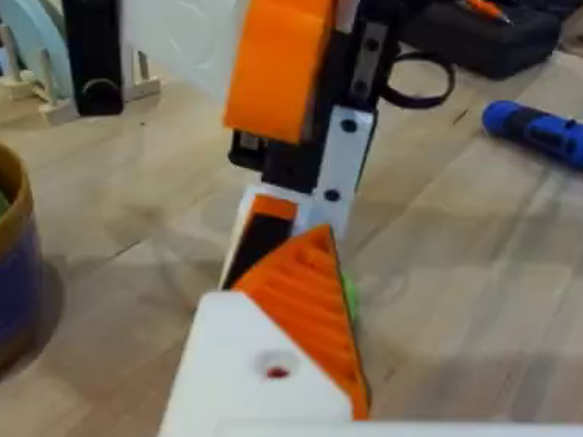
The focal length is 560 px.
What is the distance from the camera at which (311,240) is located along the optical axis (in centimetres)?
15.7

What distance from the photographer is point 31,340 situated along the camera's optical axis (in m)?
0.36

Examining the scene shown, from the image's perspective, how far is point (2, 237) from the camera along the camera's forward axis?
0.29 meters

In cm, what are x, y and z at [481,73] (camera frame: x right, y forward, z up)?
(26.0, 74.8, 19.9)

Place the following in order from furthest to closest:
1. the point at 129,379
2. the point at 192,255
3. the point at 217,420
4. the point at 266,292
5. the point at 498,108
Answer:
1. the point at 498,108
2. the point at 192,255
3. the point at 129,379
4. the point at 266,292
5. the point at 217,420

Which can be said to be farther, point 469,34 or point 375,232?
point 469,34

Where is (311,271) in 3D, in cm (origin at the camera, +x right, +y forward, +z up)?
(0.5, 14.2, -1.3)

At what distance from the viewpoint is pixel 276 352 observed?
0.367 ft

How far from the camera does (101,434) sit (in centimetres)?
30.8

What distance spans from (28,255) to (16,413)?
8.5 cm

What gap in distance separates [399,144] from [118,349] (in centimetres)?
35.3

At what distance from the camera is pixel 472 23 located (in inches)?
28.86

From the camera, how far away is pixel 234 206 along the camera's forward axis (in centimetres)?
47.8

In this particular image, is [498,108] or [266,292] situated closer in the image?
[266,292]

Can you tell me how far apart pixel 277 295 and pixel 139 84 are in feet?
1.75

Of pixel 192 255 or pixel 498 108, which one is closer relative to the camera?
pixel 192 255

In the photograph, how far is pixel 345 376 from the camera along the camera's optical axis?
0.348 feet

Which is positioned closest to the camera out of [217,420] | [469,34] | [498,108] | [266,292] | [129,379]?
[217,420]

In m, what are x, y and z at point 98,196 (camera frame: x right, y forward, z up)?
(-0.156, 0.478, 0.017)

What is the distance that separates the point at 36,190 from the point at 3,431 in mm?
226

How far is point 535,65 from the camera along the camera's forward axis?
2.636 ft

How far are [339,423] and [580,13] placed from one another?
1572 mm

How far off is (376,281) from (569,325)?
14.2cm
